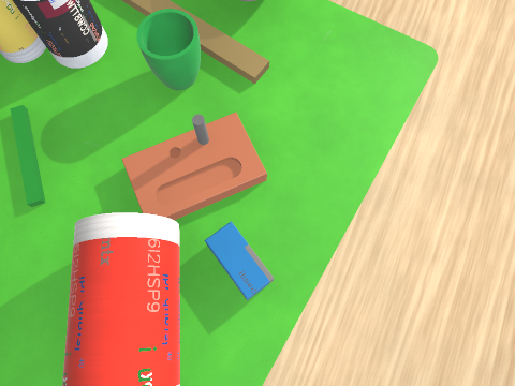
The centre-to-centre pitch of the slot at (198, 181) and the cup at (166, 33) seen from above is 4.2 inches.
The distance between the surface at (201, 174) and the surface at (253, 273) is 3.4 inches.
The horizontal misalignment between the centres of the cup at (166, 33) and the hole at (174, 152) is 3.1 inches.
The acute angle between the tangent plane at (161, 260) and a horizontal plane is 53°.
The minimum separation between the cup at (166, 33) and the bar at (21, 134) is 4.4 inches.
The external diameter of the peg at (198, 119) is 0.3 inches.
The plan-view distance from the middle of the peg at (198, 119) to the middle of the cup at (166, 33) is 2.9 inches.
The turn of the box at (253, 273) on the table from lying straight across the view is 53°.
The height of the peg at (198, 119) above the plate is 1.3 inches.
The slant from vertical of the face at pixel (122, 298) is 76°.
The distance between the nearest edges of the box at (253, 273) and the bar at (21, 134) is 5.2 inches.
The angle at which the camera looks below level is 71°.
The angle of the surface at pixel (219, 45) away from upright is 90°.
